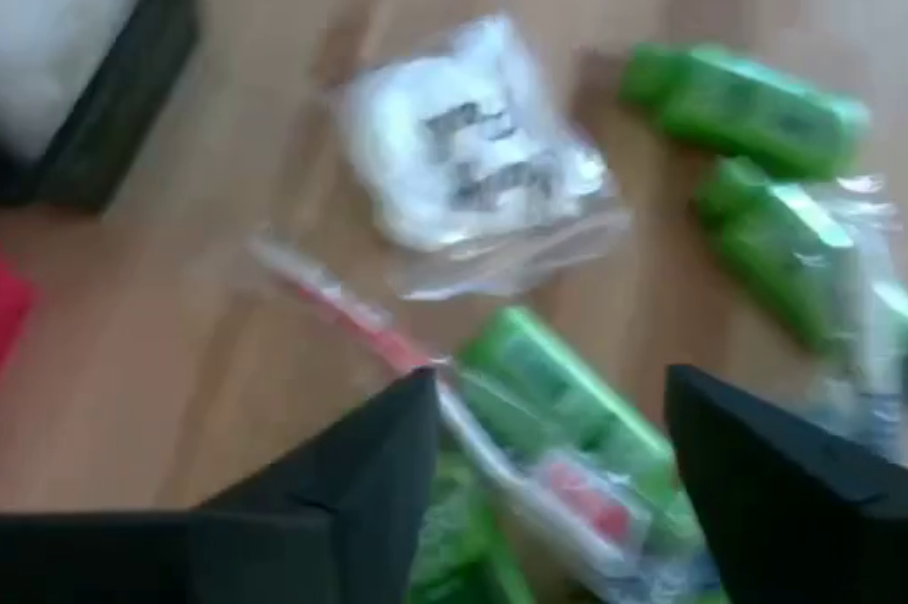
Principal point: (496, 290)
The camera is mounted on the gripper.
Position of the green bottle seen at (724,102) w.r.t. the fingertips, camera axes x forward, y right, z down, in meters. (0.105, 0.072, -0.088)
